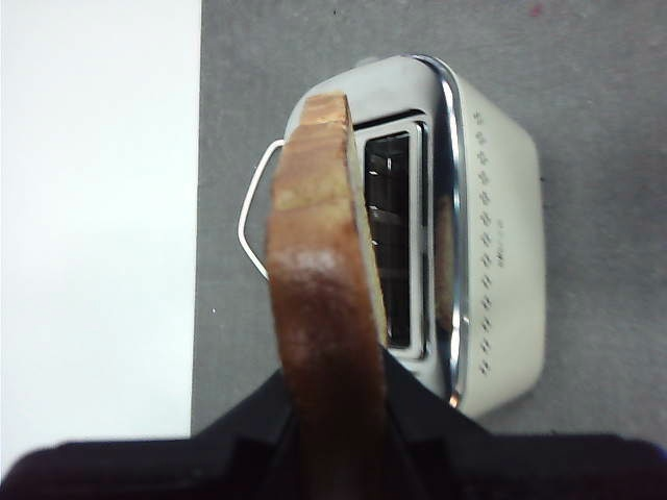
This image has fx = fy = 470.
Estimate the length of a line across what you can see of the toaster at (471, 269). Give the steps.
Physical span ≈ 28.1 cm
Endpoints: (370, 63), (530, 387)
Span in the image = √((530 - 370)² + (387 - 63)²) = 361 px
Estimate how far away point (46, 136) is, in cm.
58.9
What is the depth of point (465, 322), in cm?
27.4
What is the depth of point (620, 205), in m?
0.386
